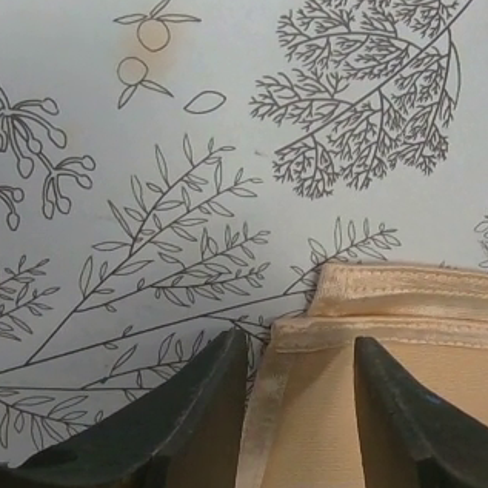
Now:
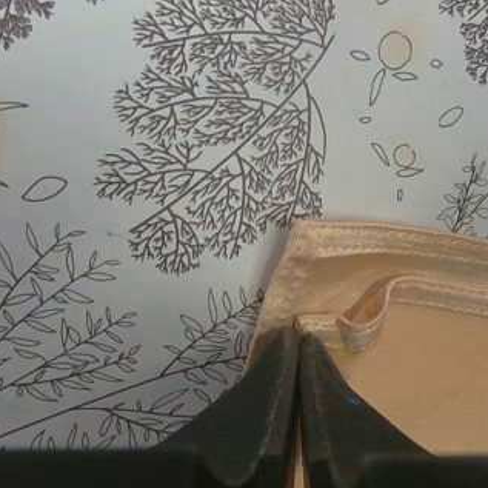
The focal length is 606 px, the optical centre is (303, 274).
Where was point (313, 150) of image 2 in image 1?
[447, 95]
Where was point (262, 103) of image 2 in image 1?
[408, 44]
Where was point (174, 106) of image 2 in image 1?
[330, 38]
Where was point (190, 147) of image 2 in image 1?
[339, 78]
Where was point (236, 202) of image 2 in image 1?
[372, 136]
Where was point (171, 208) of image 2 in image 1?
[315, 135]
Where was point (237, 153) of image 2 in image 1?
[380, 89]
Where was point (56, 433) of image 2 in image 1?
[184, 337]
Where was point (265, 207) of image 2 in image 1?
[398, 144]
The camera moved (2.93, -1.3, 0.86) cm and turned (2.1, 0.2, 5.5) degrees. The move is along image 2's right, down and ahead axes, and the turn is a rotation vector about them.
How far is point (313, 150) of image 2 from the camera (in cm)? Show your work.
In image 1: (447, 95)
Lens distortion: small
With the camera's turn undone = (447, 95) rotated by (-2.1, -0.2, -5.5) degrees = (427, 106)
Parallax in x = 427 - 313 = 114 px
Pixels from centre = 427 - 303 = 124 px
Depth = (focal length * move right - pixels from centre * move ahead) / parallax = (606 * 2.93 - 124 * 0.86) / 114 = (1775.58 - 106.64) / 114 = 1668.94 / 114 = 14.6 cm
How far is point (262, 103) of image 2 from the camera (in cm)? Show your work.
In image 1: (408, 44)
Lens distortion: small
With the camera's turn undone = (408, 44) rotated by (-2.1, -0.2, -5.5) degrees = (383, 60)
Parallax in x = 383 - 262 = 121 px
Pixels from centre = 383 - 303 = 80 px
Depth = (focal length * move right - pixels from centre * move ahead) / parallax = (606 * 2.93 - 80 * 0.86) / 121 = (1775.58 - 68.8) / 121 = 1706.78 / 121 = 14.1 cm
